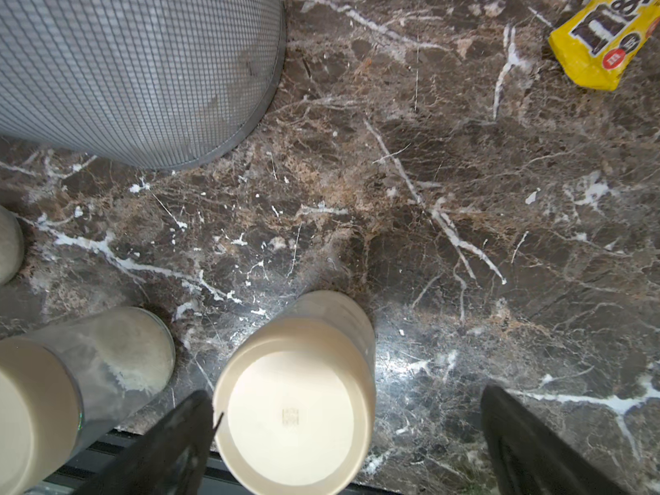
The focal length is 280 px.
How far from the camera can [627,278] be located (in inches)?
8.06

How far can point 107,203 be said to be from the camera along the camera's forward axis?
277mm

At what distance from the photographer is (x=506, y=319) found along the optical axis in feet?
0.72

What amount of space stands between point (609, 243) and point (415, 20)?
232 mm

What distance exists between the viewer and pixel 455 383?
0.23 meters

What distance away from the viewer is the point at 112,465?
68 millimetres

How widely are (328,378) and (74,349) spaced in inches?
6.99

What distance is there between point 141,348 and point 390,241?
0.715ft

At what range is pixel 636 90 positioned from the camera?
20.1 cm

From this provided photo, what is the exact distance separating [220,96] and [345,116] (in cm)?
10.0

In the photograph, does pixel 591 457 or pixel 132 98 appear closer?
pixel 132 98

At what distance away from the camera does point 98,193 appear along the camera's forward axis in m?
0.28

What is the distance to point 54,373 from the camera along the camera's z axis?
6.85 inches

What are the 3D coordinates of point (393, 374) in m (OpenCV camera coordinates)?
(0.056, 0.102, 0.237)

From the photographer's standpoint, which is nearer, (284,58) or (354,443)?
(354,443)

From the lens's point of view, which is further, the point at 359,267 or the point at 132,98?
the point at 359,267

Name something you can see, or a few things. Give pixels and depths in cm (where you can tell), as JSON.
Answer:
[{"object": "grey mesh bin", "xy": [103, 77]}, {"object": "yellow candy packet", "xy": [599, 43], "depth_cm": 18.9}]

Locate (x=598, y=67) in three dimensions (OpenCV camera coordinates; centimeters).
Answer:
(20.2, -12.6, 19.4)
